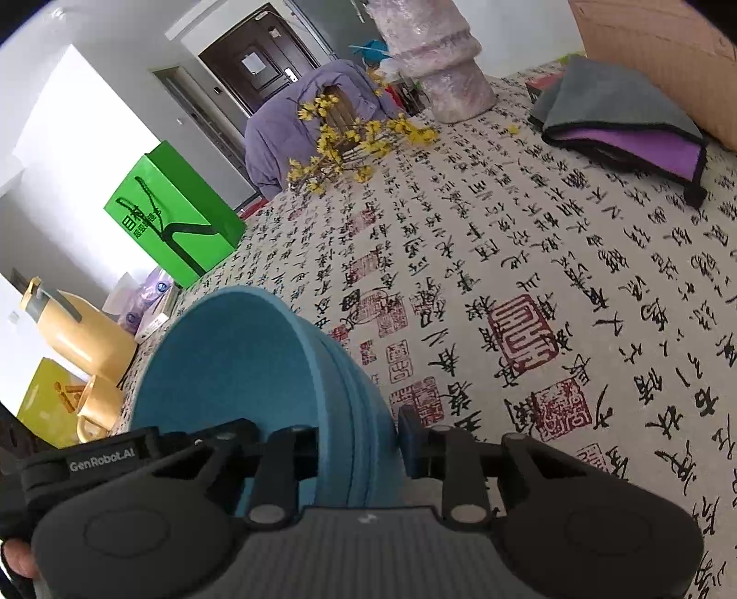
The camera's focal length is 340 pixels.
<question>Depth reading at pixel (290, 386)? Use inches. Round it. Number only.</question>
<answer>7</answer>
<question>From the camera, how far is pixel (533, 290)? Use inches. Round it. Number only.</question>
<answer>9</answer>
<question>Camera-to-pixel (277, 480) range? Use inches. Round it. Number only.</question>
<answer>3</answer>
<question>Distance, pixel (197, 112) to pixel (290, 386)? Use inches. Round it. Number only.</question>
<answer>158</answer>
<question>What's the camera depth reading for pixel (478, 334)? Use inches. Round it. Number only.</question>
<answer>9</answer>
